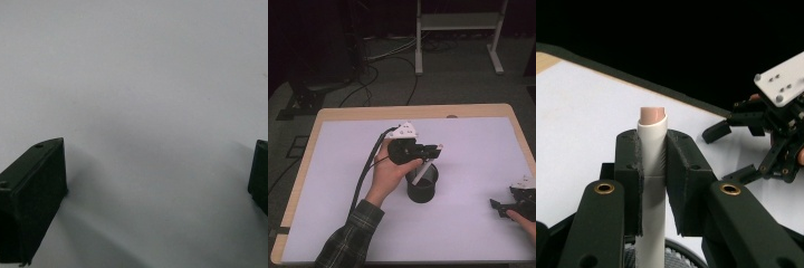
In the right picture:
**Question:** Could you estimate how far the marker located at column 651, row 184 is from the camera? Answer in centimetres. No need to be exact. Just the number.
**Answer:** 10

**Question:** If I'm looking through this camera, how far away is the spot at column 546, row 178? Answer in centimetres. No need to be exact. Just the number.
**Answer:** 26

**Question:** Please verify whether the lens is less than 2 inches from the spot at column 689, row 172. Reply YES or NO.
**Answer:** NO

